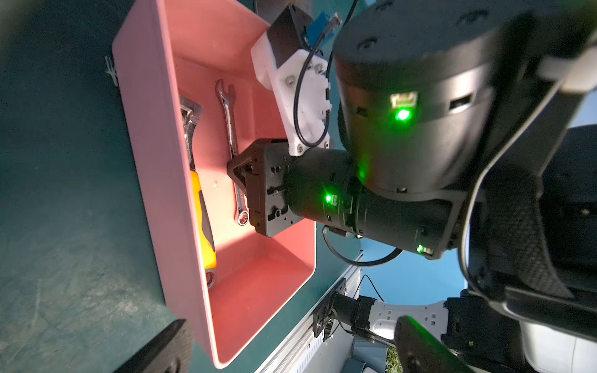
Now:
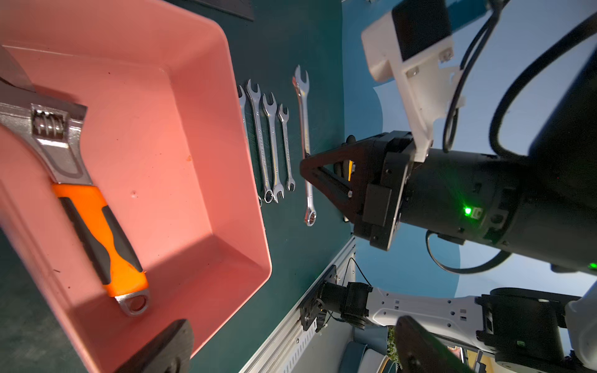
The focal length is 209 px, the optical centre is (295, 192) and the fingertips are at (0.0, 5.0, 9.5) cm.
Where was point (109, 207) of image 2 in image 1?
[202, 191]
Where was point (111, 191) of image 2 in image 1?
[203, 179]
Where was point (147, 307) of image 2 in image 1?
[213, 283]
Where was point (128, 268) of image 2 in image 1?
[208, 246]
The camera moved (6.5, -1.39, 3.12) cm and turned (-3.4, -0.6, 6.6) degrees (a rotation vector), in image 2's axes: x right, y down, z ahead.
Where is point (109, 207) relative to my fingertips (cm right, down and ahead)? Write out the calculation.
Same point in image 1: (202, 191)
Lens distortion: small
Corrected for the turn = (202, 191) rotated by (3.4, 0.6, -6.6) degrees = (204, 189)
Disparity in x = 204 - 109 = 95 px
Pixels from centre = 204 - 295 = -91 px
Depth = (focal length * move right - pixels from centre * move ahead) / disparity = (209 * 6.5 - (-91) * 3.12) / 95 = (1358.5 - (-283.92)) / 95 = 1642.42 / 95 = 17.3 cm
Right of the camera ~ -15.5 cm
Down from the camera ~ 1.1 cm
Offset = (right, down, depth) - fingertips = (-15.5, 1.1, 17.3) - (0.0, 5.0, 9.5) = (-15.5, -3.9, 7.8) cm
Between the fingers? no
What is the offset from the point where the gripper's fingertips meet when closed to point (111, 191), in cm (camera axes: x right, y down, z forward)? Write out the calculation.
Same point in image 1: (203, 179)
Lens distortion: small
Corrected for the turn = (203, 179) rotated by (3.4, 0.6, -6.6) degrees = (204, 177)
Disparity in x = 204 - 111 = 93 px
Pixels from centre = 204 - 295 = -91 px
Depth = (focal length * move right - pixels from centre * move ahead) / disparity = (209 * 6.5 - (-91) * 3.12) / 93 = (1358.5 - (-283.92)) / 93 = 1642.42 / 93 = 17.7 cm
Right of the camera = (x - centre x) * depth / focal length = (111 - 295) * 17.7 / 209 = -15.6 cm
Down from the camera = (y - centre y) * depth / focal length = (191 - 192) * 17.7 / 209 = -0.1 cm
Offset = (right, down, depth) - fingertips = (-15.6, -0.1, 17.7) - (0.0, 5.0, 9.5) = (-15.6, -5.1, 8.2) cm
Between the fingers? no
